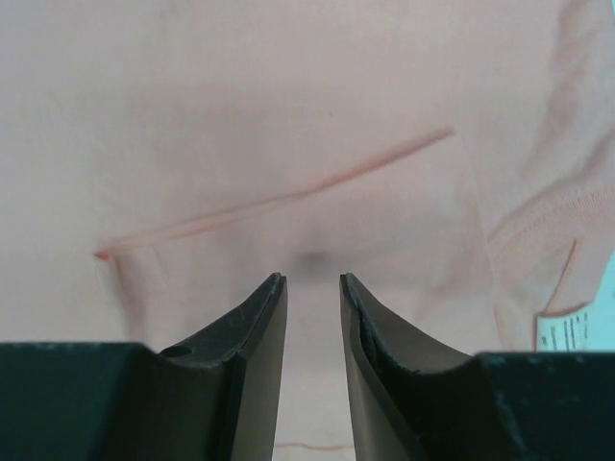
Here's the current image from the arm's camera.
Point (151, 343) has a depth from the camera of 19 centimetres.
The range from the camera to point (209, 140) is 17 centimetres.
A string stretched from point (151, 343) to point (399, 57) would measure 18 centimetres.
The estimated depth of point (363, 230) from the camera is 19 centimetres.
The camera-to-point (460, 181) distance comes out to 18 centimetres.
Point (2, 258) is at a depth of 17 centimetres.
